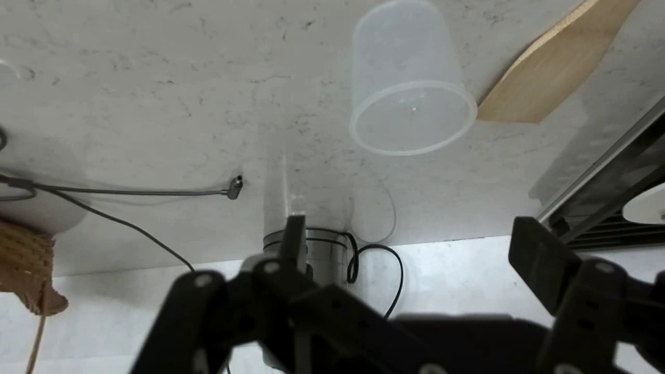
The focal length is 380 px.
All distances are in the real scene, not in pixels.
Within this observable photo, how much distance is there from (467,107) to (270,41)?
0.122 meters

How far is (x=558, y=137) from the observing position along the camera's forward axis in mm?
361

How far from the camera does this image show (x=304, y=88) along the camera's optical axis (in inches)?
10.72

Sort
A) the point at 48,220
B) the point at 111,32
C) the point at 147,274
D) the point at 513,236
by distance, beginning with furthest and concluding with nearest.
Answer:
1. the point at 147,274
2. the point at 48,220
3. the point at 111,32
4. the point at 513,236

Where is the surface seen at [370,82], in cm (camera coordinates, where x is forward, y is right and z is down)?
(19.0, 1.8, -5.2)

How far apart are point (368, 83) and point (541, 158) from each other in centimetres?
28.7

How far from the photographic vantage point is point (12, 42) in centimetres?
22.1

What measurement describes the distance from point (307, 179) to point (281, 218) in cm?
13.4

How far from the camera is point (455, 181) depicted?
0.440 meters

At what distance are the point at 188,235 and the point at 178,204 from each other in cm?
12.7

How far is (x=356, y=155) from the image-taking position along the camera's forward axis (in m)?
0.369

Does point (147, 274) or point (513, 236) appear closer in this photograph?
point (513, 236)

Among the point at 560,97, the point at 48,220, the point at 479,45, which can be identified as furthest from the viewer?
the point at 48,220

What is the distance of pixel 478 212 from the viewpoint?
0.546 metres

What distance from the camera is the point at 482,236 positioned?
66.1 cm

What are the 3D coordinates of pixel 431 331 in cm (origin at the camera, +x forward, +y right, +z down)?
(9.1, 2.3, 3.4)

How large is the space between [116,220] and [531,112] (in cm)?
46.2

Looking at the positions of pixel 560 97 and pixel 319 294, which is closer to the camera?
pixel 319 294

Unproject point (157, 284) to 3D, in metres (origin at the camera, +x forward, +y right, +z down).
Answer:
(0.723, -0.338, 0.183)

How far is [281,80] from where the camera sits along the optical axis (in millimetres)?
263

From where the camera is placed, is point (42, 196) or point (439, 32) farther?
point (42, 196)

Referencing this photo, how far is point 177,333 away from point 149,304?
72.1 centimetres

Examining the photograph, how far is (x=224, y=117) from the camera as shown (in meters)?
0.299
